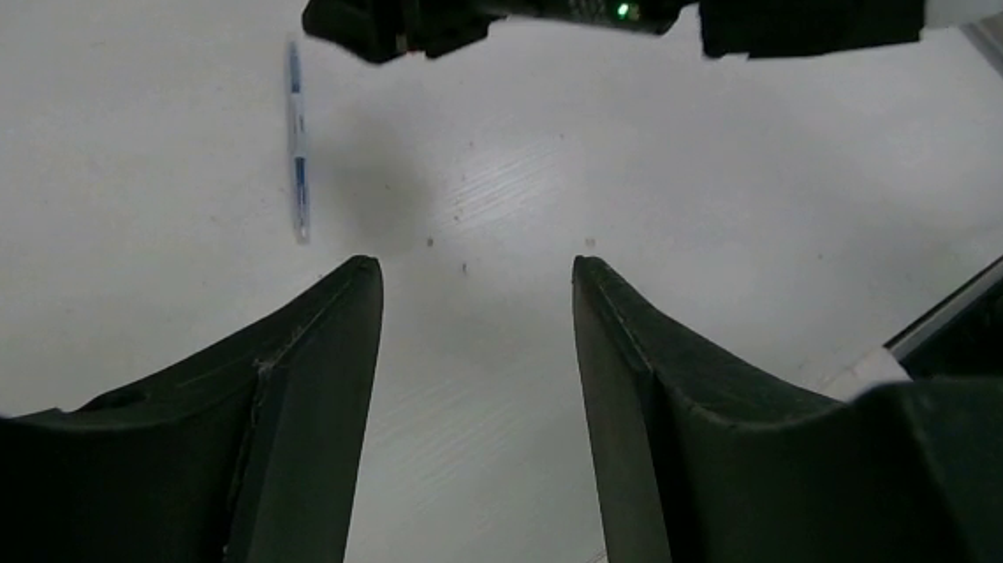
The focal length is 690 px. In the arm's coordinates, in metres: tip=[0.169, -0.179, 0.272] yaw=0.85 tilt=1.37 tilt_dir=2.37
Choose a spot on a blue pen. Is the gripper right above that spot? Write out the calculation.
Blue pen: pixel (300, 146)
Where the gripper would land: (391, 437)
Offset right in the image: about -0.070 m
Offset up in the image: about 0.173 m
Image right, in the arm's axes = (cos(yaw), sin(yaw)) = (cos(0.85), sin(0.85)) = (0.660, 0.751)
Image up, in the arm's axes = (-sin(yaw), cos(yaw)) = (-0.751, 0.660)
Move = offset right * image right + offset up * image up = -0.070 * (0.660, 0.751) + 0.173 * (-0.751, 0.660) = (-0.176, 0.062) m
New position = tip + move = (0.169, -0.179) + (-0.176, 0.062) = (-0.007, -0.117) m
Length of the move = sqrt((-0.176)^2 + 0.062^2) = 0.187 m
Lined up (within 0.02 m)? 0.187 >= 0.02, so no
